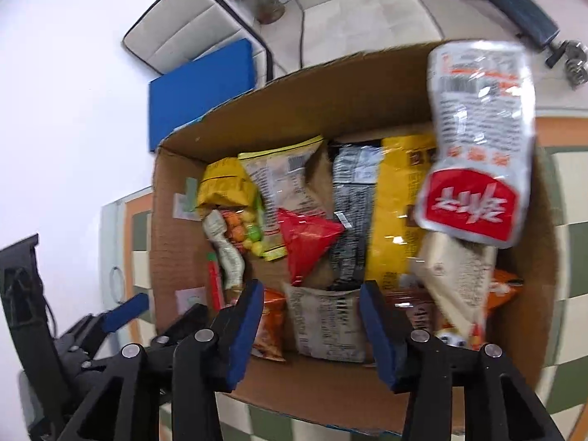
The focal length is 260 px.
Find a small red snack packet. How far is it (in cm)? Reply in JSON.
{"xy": [309, 236], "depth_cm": 21.7}
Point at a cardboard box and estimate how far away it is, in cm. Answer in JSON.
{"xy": [355, 96], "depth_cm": 19.2}
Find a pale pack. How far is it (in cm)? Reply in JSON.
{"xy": [473, 195], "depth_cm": 12.2}
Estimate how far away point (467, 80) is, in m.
0.113
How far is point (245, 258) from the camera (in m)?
0.298
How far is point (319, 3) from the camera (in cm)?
67.0
